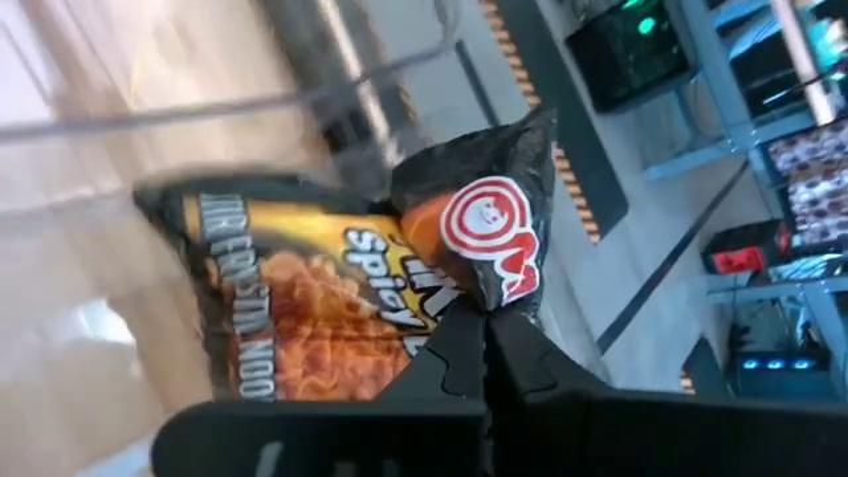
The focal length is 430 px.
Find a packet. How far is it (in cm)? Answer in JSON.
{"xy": [322, 298], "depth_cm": 10.5}
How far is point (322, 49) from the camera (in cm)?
22.4
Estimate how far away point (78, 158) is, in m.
0.158
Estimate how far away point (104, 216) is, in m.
0.159
